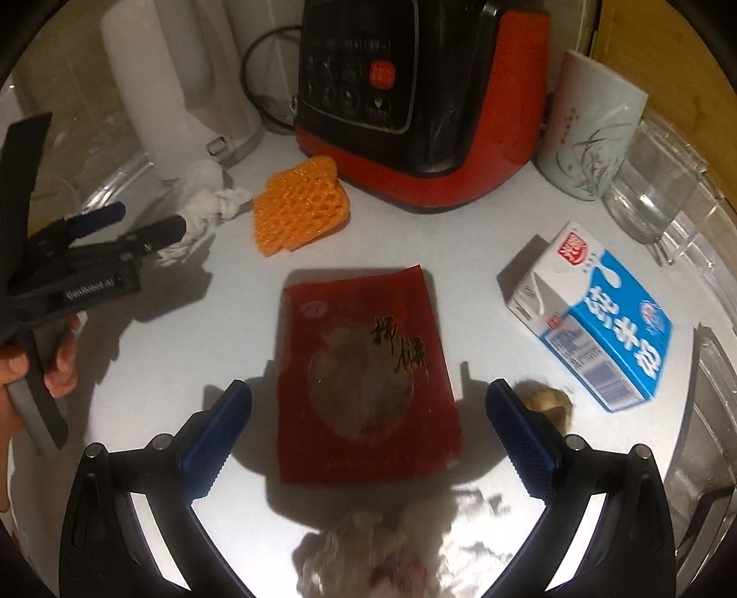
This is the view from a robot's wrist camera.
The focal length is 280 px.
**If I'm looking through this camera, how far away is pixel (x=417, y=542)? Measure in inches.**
4in, roughly.

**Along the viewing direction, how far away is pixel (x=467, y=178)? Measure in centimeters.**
Estimated at 17cm.

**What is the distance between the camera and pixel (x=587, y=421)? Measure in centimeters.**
Pixel (x=587, y=421) sits about 12cm away.

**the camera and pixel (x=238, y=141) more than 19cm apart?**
yep

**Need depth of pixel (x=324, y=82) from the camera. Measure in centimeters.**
Depth: 16cm.

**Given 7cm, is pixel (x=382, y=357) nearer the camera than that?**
nope

